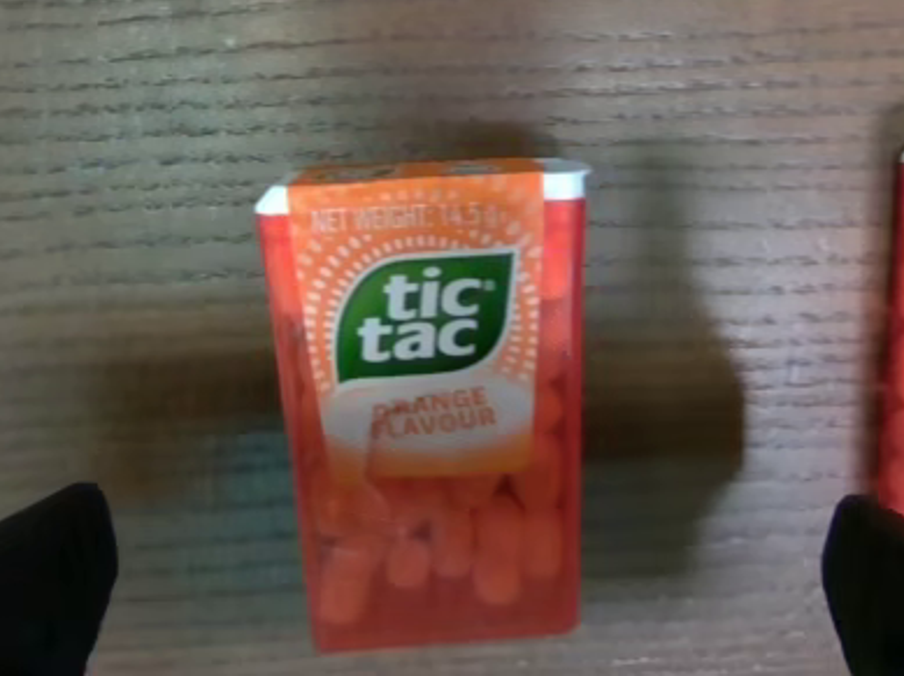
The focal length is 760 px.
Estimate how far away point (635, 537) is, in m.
0.12
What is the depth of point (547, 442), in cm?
9.3
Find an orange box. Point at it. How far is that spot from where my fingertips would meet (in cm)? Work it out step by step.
Where the fingertips would meet: at (454, 538), depth ≈ 9.6 cm
Orange box: at (426, 249), depth ≈ 8.6 cm
Ahead = object depth - fingertip depth = 8.6 - 9.6 = -1.0 cm
Right of the fingertips ≈ -0.3 cm
Down from the fingertips ≈ -3.7 cm
Distance = √(ahead² + right² + down²) = √((-1.0)² + (-0.3)² + (-3.7)²) = 3.8 cm
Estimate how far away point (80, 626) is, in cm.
9.4
